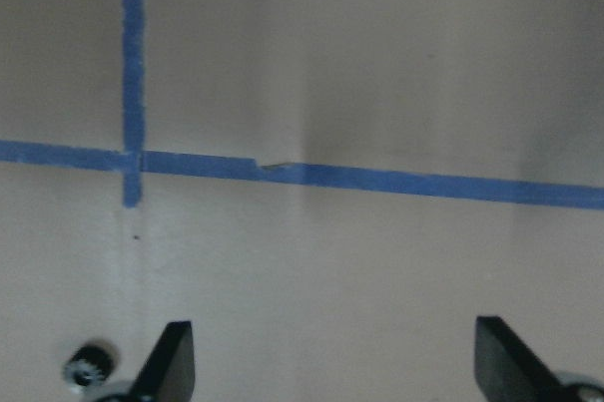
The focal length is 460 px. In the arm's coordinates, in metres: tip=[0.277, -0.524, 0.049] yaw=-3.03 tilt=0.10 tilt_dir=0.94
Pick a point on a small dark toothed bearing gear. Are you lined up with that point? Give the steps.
Small dark toothed bearing gear: at (89, 367)
Spot straight below the gripper: (330, 265)
Gap right in the image ≈ -0.118 m
Gap up in the image ≈ -0.049 m
Image right, in the arm's axes = (cos(yaw), sin(yaw)) = (cos(-3.03), sin(-3.03)) = (-0.994, -0.111)
Image up, in the arm's axes = (-sin(yaw), cos(yaw)) = (0.111, -0.994)
Move = gap right × image right + gap up × image up = -0.118 × (-0.994, -0.111) + (-0.049) × (0.111, -0.994) = (0.112, 0.062) m
Goal = tip + move = (0.277, -0.524) + (0.112, 0.062) = (0.389, -0.462) m
Length of the move = √(0.112² + 0.062²) = 0.128 m
Lined up (within 0.02 m)? 0.128 ≥ 0.02, so no
